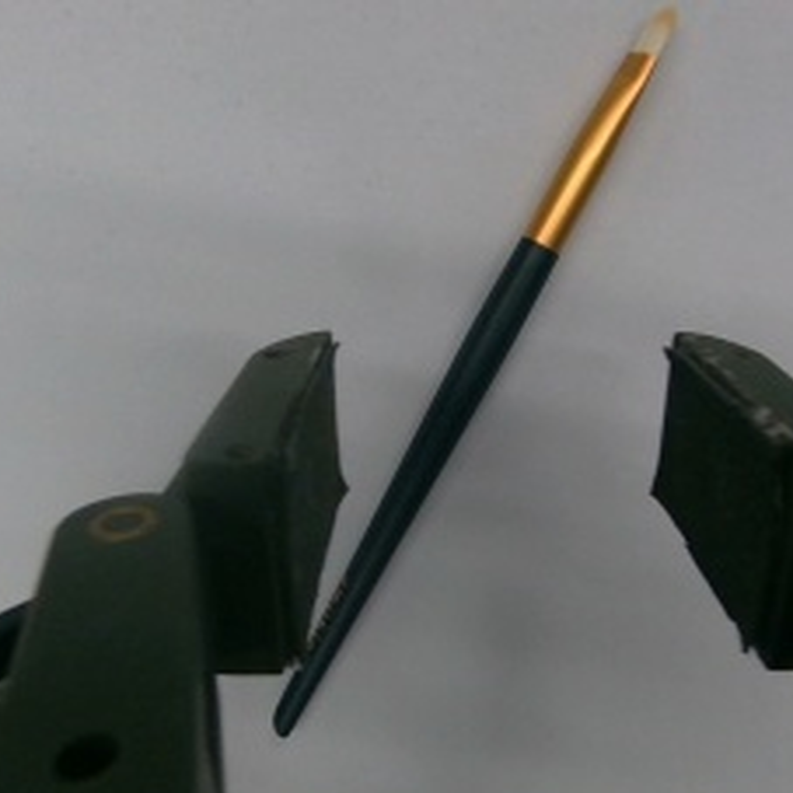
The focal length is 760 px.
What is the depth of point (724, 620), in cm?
14.8
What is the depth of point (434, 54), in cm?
12.6
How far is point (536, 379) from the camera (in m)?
0.138
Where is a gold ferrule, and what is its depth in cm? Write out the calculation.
Location: (581, 165)
Opposite edges: (542, 245), (637, 55)
Span in pixels = sqrt((637 - 542)**2 + (245 - 55)**2) = 212 px
Physical span ~ 3.4 cm
Depth = focal length * physical span / span in pixels = 760 * 3.4 / 212 = 12.2 cm
